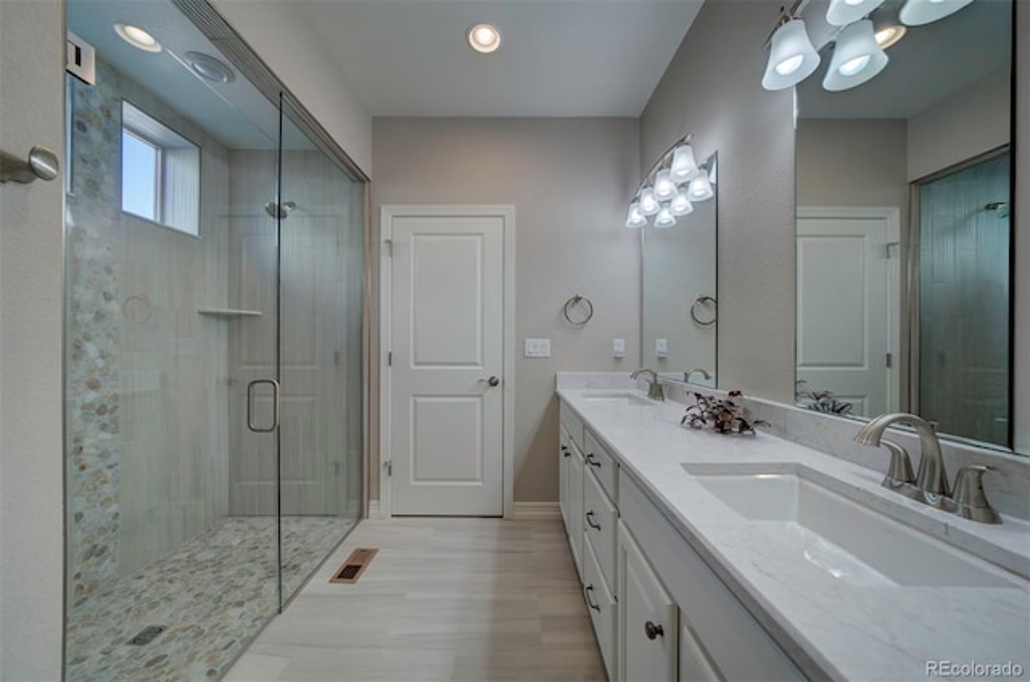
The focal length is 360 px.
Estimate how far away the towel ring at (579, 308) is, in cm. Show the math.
Endpoints: (561, 310), (594, 310)
True size ≈ 23.2 cm
Size in the image = 594 - 561 = 33 px
Depth = focal length × true size / size in the image = 360 × 23.2 / 33 = 253.1 cm
